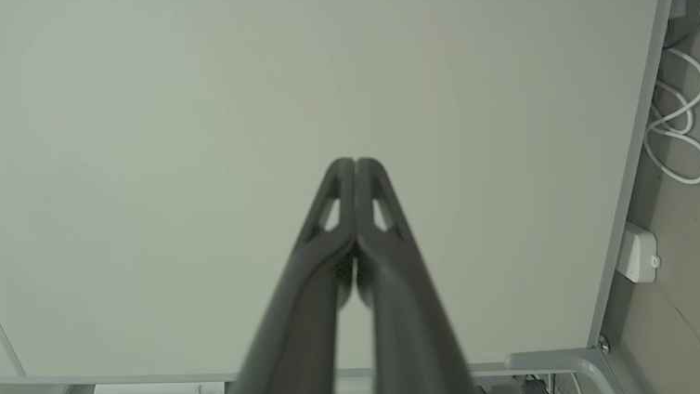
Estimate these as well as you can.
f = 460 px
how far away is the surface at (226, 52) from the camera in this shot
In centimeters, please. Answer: 63.0 cm
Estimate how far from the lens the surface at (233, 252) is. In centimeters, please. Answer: 81.2 cm
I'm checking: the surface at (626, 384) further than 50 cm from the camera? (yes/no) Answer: Yes
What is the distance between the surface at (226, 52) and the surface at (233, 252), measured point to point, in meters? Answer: 0.352 m
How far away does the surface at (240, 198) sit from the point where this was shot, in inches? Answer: 29.7 in
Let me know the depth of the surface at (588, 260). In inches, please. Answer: 32.3 in
